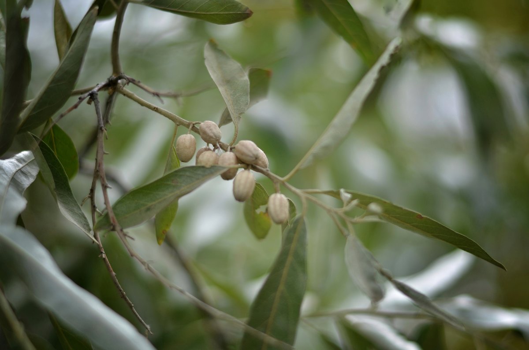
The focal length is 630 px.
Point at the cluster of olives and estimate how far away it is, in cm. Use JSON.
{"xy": [232, 160], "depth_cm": 21.5}
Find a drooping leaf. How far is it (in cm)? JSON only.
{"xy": [420, 225], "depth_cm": 22.7}
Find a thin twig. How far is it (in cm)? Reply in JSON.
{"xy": [93, 204], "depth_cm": 22.8}
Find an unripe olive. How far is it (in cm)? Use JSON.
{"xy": [244, 186], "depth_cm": 21.1}
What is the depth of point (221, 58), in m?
0.238
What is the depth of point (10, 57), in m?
0.199
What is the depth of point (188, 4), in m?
0.239
